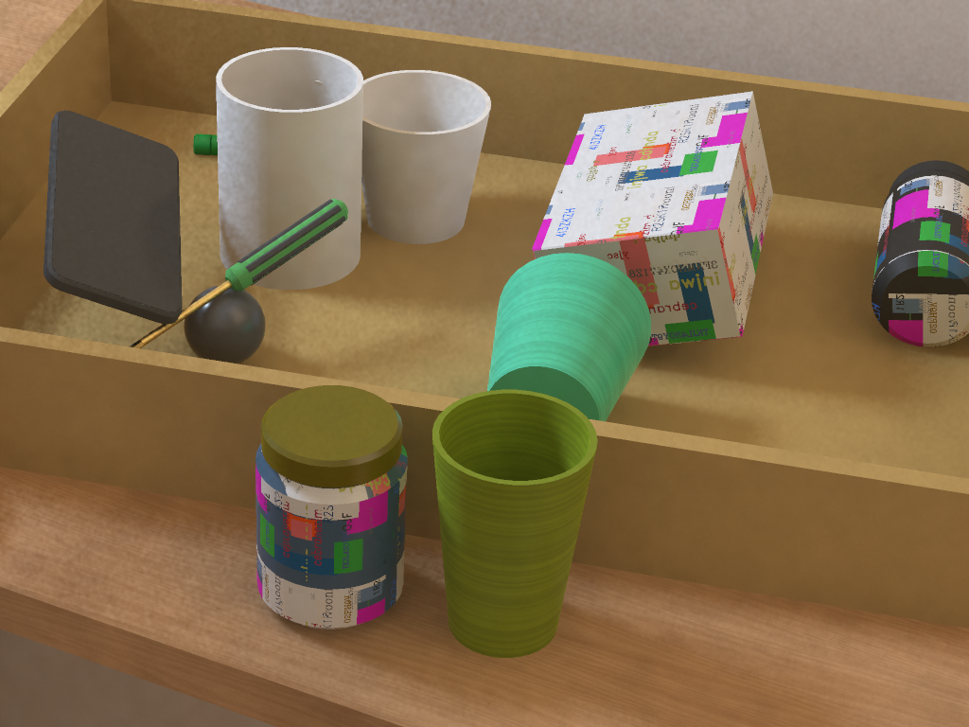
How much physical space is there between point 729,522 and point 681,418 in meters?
0.139

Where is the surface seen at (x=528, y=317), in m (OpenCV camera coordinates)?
(0.022, -0.023, 1.099)

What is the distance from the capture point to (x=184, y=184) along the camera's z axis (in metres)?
1.341

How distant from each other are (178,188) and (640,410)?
28.2 cm

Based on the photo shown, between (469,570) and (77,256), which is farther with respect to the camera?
(77,256)

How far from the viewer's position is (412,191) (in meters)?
1.268

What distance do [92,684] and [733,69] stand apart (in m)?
0.968

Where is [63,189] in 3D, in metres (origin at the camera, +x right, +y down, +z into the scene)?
(-0.220, -0.091, 1.160)

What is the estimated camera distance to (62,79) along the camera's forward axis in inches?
52.61

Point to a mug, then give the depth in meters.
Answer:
[290,158], 1.199 meters

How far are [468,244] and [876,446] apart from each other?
0.931 ft

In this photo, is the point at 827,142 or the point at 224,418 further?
the point at 827,142

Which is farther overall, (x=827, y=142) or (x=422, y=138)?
(x=827, y=142)

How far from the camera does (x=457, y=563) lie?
97.2cm

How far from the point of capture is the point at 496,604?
0.974 m

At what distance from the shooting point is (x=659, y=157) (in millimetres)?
1227

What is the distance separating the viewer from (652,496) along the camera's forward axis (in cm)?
102.5

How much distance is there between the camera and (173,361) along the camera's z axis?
1.049 metres
